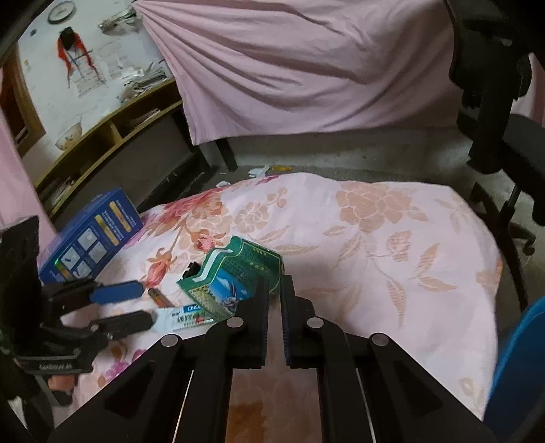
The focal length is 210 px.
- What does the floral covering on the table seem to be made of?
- It seems to be made of fabric.
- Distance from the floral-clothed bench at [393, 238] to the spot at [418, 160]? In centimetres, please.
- 90.4 cm
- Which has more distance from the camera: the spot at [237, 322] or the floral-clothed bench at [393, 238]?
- the floral-clothed bench at [393, 238]
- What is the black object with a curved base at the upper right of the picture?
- An office chair
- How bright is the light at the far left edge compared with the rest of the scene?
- Much brighter, nearly washed out
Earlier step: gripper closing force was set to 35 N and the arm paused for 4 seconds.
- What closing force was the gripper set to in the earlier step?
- The gripper closing force was set to 35 N.
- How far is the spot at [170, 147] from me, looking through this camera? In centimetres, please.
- 123.6 cm
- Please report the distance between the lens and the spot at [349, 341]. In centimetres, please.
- 7.0 cm
